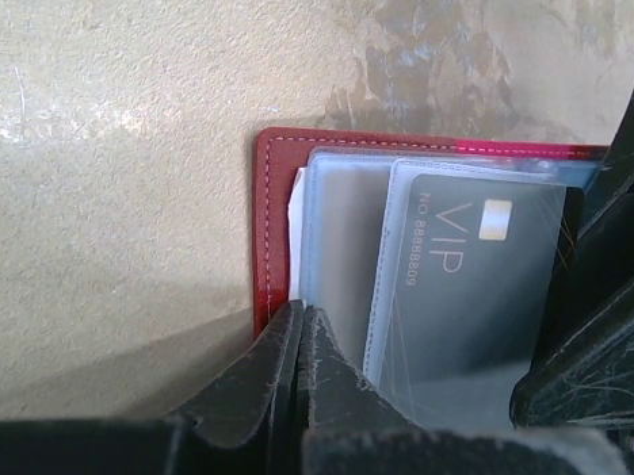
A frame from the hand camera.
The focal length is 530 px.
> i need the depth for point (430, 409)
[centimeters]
15.3 centimeters
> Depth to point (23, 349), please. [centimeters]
10.7 centimeters
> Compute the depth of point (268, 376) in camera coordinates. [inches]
3.7 inches
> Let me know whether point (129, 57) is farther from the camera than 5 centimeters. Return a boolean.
True
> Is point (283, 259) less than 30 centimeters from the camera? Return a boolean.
True
